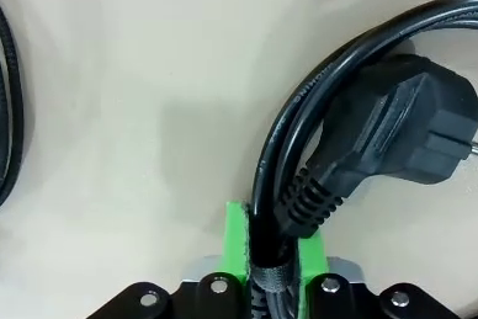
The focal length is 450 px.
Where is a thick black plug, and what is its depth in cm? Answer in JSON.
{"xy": [404, 120], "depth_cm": 11.4}
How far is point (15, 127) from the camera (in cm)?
14.9
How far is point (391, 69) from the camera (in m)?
0.119
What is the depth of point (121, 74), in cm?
14.8
